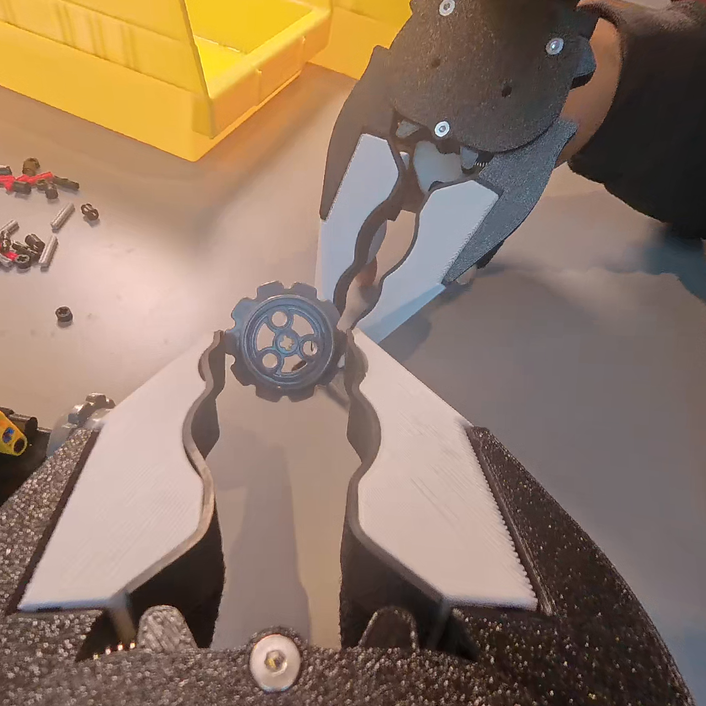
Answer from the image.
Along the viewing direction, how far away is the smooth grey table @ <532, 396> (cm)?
25.4 cm
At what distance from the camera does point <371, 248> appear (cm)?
25.6 cm
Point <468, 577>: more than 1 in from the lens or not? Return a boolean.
True
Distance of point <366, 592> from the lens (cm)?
7.3 cm
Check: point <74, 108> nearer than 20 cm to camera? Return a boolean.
False
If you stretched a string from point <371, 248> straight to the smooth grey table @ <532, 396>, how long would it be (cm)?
11.8 cm
